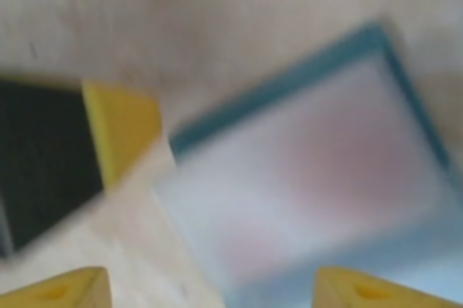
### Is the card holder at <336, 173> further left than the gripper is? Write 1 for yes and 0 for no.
0

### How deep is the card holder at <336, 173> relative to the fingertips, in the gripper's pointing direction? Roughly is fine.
Approx. 4 inches

